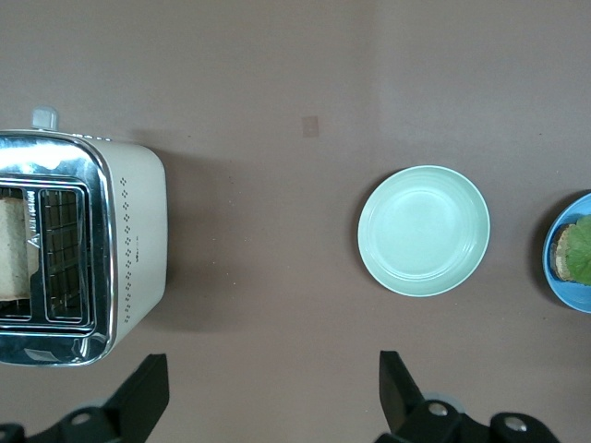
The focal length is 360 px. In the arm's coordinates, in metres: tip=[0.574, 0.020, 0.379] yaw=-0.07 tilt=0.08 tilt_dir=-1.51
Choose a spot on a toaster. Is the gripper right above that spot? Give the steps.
Toaster: at (85, 226)
Going straight down, the gripper lands at: (289, 222)
Offset right in the picture ≈ -0.201 m
Offset up in the picture ≈ 0.030 m
Picture right, in the arm's axes = (cos(yaw), sin(yaw)) = (cos(-0.07), sin(-0.07)) = (0.998, -0.070)
Picture up, in the arm's axes = (-sin(yaw), cos(yaw)) = (0.070, 0.998)
Move = offset right × picture right + offset up × picture up = -0.201 × (0.998, -0.070) + 0.030 × (0.070, 0.998) = (-0.198, 0.044) m
Target = tip + move = (0.574, 0.020) + (-0.198, 0.044) = (0.376, 0.064) m
Length of the move = √((-0.198)² + 0.044²) = 0.203 m
Lined up (within 0.02 m)? 0.203 ≥ 0.02, so no
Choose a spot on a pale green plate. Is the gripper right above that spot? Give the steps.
Pale green plate: at (423, 233)
Going straight down, the gripper lands at: (289, 222)
Offset right in the picture ≈ 0.206 m
Offset up in the picture ≈ -0.020 m
Picture right, in the arm's axes = (cos(yaw), sin(yaw)) = (cos(-0.07), sin(-0.07)) = (0.998, -0.070)
Picture up, in the arm's axes = (-sin(yaw), cos(yaw)) = (0.070, 0.998)
Move = offset right × picture right + offset up × picture up = 0.206 × (0.998, -0.070) + (-0.020) × (0.070, 0.998) = (0.204, -0.034) m
Target = tip + move = (0.574, 0.020) + (0.204, -0.034) = (0.778, -0.014) m
Length of the move = √(0.204² + (-0.034)²) = 0.207 m
Lined up (within 0.02 m)? 0.207 ≥ 0.02, so no
